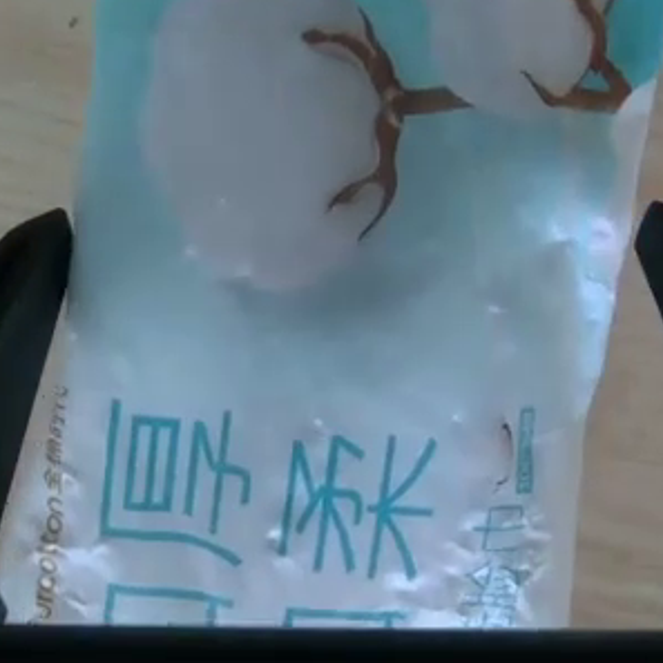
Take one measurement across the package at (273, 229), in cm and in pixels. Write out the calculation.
Actual size ≈ 8.5 cm
Endpoints: (76, 203), (616, 275)
Size in pixels = √((616 - 76)² + (275 - 203)²) = 545 px
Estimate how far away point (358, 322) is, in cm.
11.0
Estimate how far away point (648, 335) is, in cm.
16.6
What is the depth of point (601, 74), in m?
0.107
